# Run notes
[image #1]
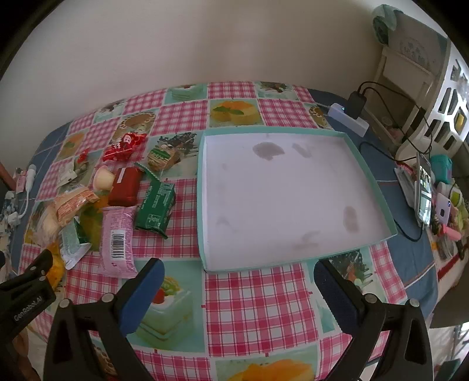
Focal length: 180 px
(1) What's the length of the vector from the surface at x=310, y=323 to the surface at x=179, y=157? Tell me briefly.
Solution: Roughly 31.9 cm in a straight line.
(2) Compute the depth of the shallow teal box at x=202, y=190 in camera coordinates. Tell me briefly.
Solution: Roughly 24.7 cm from the viewpoint.
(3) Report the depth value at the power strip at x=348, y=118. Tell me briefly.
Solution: Approximately 36.0 cm.
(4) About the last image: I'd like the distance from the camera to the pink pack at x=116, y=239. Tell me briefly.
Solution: Approximately 18.6 cm.
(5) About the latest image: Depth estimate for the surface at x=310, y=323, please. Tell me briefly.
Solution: Around 16.4 cm.
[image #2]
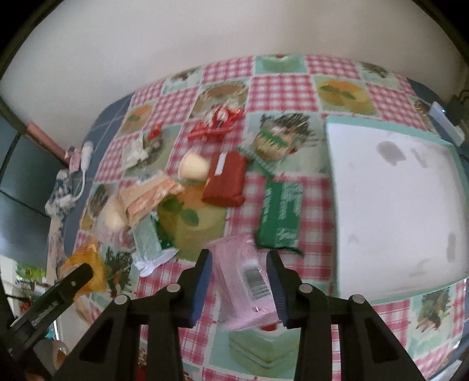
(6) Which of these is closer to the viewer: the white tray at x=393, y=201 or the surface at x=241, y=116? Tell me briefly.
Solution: the white tray at x=393, y=201
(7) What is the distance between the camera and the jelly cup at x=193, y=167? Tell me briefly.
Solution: It's 22.7 cm away.
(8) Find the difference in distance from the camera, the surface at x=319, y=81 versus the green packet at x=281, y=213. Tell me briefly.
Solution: Approximately 8.8 cm.
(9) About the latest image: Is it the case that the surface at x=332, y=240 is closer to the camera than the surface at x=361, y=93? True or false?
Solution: true
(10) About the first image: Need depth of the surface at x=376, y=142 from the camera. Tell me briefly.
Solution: About 35.9 cm.
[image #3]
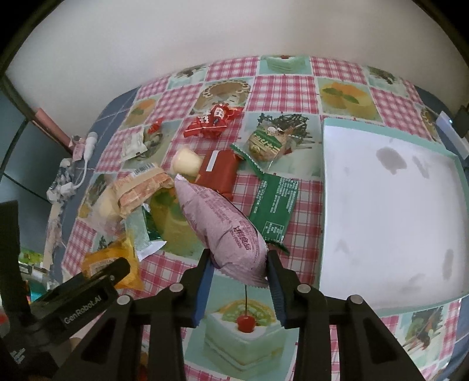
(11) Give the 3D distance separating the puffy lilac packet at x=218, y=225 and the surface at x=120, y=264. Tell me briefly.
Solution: About 12.3 cm apart.
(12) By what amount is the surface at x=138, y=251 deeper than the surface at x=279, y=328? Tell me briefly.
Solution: Around 5.0 cm, I think.
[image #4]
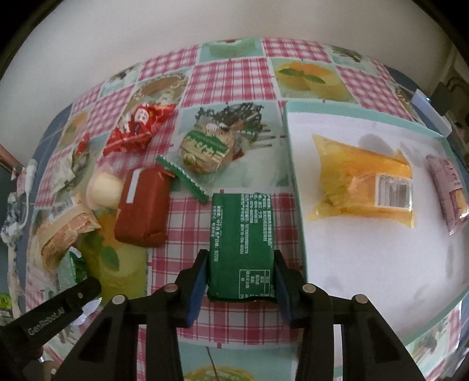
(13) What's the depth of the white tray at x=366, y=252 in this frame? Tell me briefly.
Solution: About 12.1 cm.
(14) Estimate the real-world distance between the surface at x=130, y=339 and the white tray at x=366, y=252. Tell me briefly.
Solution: About 17.0 cm apart.
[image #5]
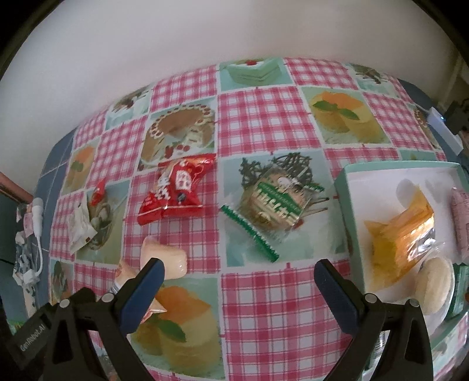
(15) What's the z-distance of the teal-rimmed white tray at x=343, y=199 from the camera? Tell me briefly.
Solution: Depth: 15.1 cm.
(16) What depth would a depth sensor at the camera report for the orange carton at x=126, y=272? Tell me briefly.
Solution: 14.2 cm.
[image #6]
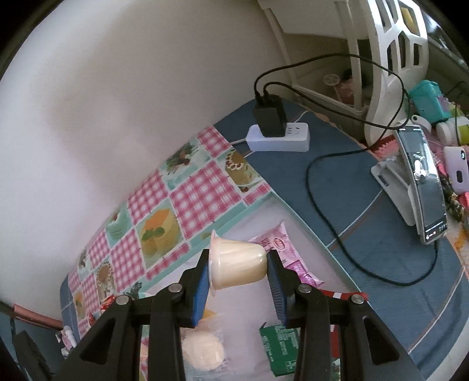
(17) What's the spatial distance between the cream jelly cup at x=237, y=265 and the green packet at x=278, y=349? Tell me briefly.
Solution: I get 14.3 cm.
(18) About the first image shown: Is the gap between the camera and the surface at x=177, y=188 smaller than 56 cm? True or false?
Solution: true
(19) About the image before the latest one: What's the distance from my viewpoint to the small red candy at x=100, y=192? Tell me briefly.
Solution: It's 20.0 cm away.
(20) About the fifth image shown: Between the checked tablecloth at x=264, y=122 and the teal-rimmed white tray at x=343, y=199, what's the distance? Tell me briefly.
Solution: Just about 13.4 cm.
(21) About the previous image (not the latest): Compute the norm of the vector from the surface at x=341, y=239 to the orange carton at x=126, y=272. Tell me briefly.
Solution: 21.1 cm or so.
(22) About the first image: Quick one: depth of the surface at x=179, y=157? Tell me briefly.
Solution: Looks like 29.9 cm.
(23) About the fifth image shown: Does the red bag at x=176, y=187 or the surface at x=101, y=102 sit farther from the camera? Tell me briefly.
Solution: The more distant is the surface at x=101, y=102.
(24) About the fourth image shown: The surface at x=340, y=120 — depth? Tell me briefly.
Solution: Depth: 15.7 cm.
